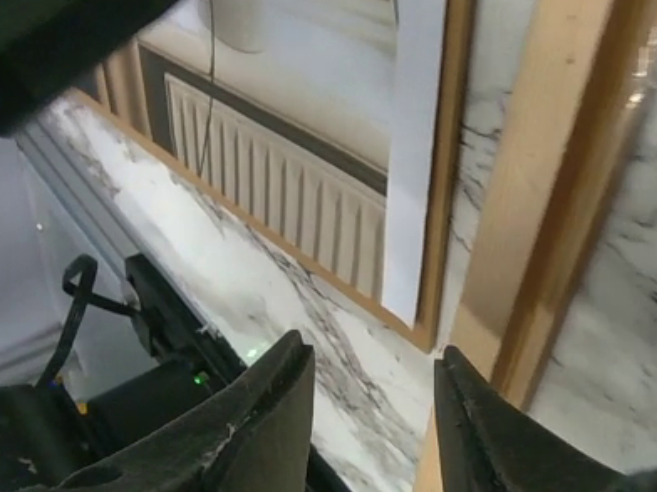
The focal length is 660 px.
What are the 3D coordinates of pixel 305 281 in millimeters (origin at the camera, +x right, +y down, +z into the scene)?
(-8, 14, 262)

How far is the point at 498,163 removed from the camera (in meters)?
0.138

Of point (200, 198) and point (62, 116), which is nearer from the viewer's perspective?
point (200, 198)

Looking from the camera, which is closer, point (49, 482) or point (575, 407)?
point (575, 407)

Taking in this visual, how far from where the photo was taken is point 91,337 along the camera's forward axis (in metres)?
0.601

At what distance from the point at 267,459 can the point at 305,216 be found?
143 mm

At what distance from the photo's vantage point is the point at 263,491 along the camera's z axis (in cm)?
10.1

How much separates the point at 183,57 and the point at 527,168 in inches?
6.96

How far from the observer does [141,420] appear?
33.7 centimetres

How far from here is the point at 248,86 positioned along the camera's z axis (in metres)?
0.237

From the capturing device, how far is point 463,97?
0.163 m

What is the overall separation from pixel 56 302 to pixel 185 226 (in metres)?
0.381

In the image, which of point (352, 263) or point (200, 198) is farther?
point (200, 198)

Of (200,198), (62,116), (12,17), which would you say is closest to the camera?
(12,17)

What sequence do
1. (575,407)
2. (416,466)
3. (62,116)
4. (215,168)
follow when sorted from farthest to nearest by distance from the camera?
(62,116), (215,168), (416,466), (575,407)

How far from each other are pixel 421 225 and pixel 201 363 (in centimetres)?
21.2

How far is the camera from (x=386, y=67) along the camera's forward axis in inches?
7.11

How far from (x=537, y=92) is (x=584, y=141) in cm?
1.5

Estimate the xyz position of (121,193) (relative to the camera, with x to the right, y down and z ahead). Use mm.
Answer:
(-120, -31, 401)

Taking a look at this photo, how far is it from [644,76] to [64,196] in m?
0.458

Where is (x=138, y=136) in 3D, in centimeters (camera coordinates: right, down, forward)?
(-9.2, -5.3, 33.3)

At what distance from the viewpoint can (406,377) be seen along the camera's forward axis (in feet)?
0.750

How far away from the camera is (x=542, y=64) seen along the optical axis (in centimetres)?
12.0
